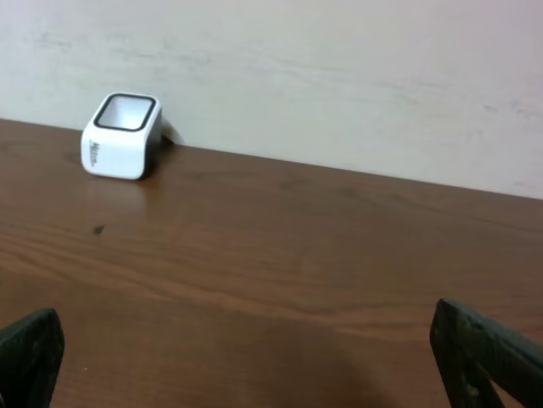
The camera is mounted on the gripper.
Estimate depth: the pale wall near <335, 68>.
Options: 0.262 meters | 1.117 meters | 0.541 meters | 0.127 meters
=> 0.541 meters
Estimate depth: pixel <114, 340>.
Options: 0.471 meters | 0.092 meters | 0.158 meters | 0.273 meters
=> 0.273 meters
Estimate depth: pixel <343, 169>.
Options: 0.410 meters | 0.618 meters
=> 0.618 meters
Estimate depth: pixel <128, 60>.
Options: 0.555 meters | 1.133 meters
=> 0.555 meters
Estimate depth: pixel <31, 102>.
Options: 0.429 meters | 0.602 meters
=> 0.602 meters
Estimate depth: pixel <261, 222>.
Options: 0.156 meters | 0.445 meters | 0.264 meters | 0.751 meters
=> 0.445 meters
